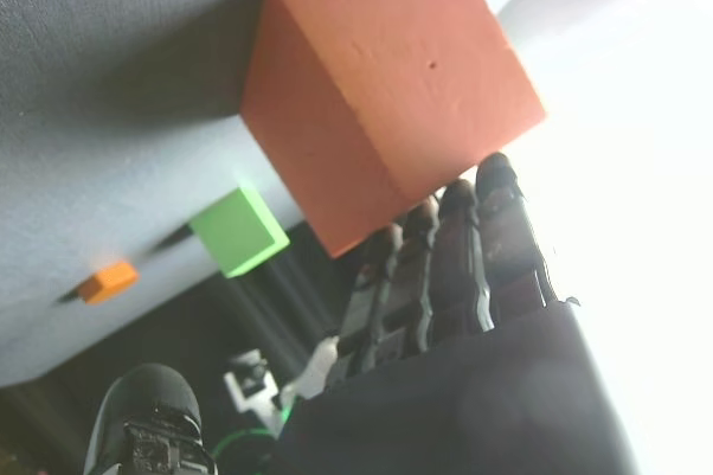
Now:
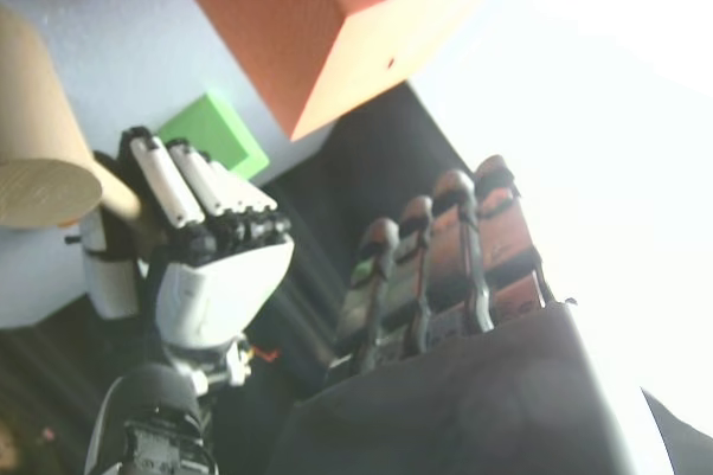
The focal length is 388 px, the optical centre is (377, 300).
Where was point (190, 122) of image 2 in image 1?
[221, 211]
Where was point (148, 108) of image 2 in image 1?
[187, 204]
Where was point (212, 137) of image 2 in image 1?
[241, 225]
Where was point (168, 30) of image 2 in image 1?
[219, 151]
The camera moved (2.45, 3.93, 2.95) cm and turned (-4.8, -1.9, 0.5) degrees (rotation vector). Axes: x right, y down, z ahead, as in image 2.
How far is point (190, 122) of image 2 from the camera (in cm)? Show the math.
Match in image 1: (221, 211)
Lens distortion: small
Corrected for the turn = (221, 211) rotated by (4.8, 1.9, -0.5) degrees = (231, 179)
Disparity in y = 179 - 122 = 57 px
Pixels from centre = 179 - 300 = -121 px
Depth = (focal length * move down - pixels from centre * move ahead) / disparity = (388 * 3.93 - (-121) * 2.95) / 57 = (1524.84 - (-356.95)) / 57 = 1881.79 / 57 = 33.0 cm
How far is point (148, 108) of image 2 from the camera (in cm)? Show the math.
Match in image 1: (187, 204)
Lens distortion: small
Corrected for the turn = (187, 204) rotated by (4.8, 1.9, -0.5) degrees = (197, 172)
Disparity in y = 172 - 108 = 64 px
Pixels from centre = 172 - 300 = -128 px
Depth = (focal length * move down - pixels from centre * move ahead) / disparity = (388 * 3.93 - (-128) * 2.95) / 64 = (1524.84 - (-377.6)) / 64 = 1902.44 / 64 = 29.7 cm
